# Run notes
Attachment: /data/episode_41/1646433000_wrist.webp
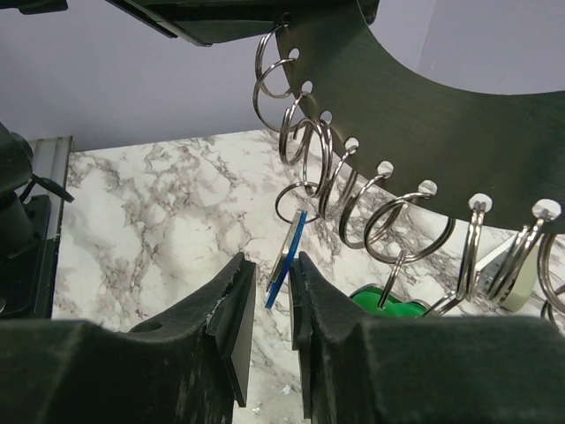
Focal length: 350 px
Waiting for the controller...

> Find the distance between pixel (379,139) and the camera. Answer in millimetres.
approximately 85 millimeters
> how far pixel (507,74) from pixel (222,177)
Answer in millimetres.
approximately 546 millimeters
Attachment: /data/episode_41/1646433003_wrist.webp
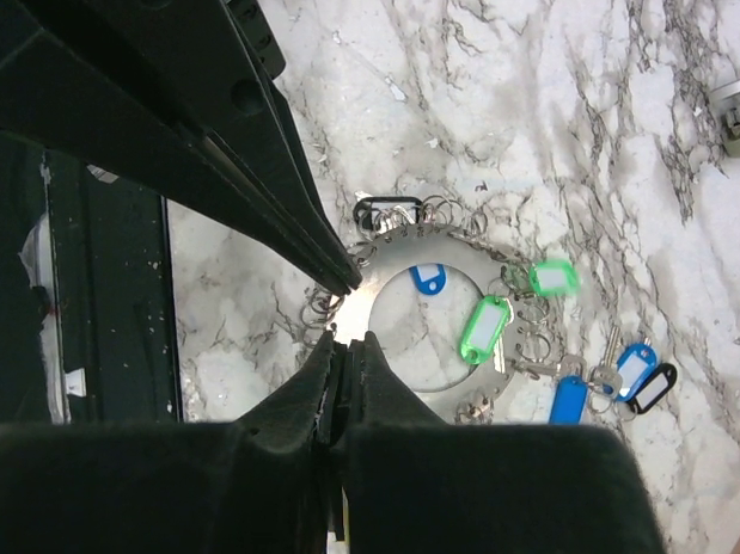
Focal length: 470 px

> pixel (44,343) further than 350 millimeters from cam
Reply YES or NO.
NO
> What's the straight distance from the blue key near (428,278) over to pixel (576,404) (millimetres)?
approximately 140 millimeters
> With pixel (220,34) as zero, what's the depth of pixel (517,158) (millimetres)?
approximately 235 millimeters
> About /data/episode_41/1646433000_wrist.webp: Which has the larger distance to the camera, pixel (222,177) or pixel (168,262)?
pixel (222,177)
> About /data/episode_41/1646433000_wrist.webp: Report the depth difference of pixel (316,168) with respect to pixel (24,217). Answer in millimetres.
approximately 195 millimeters
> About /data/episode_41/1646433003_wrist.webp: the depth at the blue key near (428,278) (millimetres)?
approximately 318 millimeters
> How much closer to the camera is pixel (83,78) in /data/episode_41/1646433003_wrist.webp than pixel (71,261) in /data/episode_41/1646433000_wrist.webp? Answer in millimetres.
284 millimeters
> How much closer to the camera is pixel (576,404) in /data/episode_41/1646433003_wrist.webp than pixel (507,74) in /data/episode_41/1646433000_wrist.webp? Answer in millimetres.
294 millimeters
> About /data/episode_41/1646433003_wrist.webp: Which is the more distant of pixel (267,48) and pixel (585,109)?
pixel (585,109)
